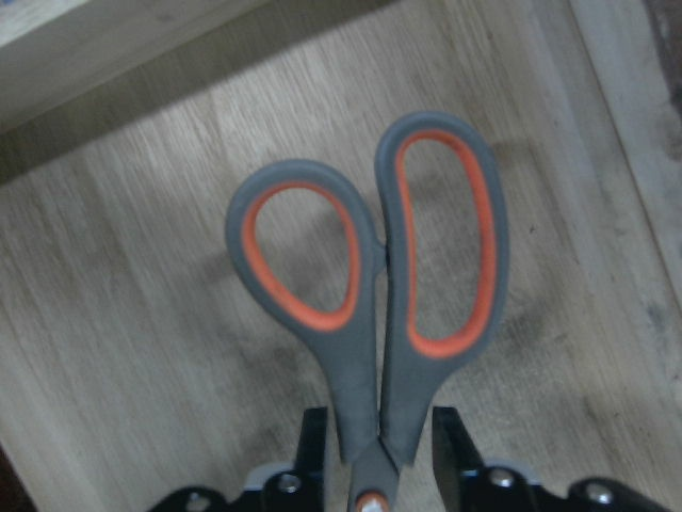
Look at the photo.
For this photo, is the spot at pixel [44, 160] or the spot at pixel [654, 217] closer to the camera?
Looking at the spot at pixel [44, 160] and the spot at pixel [654, 217], what sits nearer the lens is the spot at pixel [654, 217].
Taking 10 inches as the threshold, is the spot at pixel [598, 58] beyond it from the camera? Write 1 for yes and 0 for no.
0
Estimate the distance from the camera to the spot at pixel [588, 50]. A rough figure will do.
The spot at pixel [588, 50] has a depth from the camera of 6 inches.
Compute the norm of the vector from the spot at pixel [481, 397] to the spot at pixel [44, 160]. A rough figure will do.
Between the spot at pixel [481, 397] and the spot at pixel [44, 160], the distance is 7 inches.
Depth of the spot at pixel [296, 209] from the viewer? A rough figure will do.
The z-distance from the camera to the spot at pixel [296, 209] is 7 inches.
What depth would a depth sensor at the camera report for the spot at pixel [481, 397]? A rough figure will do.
In this image, the depth of the spot at pixel [481, 397] is roughly 7 inches.
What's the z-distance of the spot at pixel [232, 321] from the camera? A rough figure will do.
From the viewpoint of this photo, the spot at pixel [232, 321] is 7 inches away.
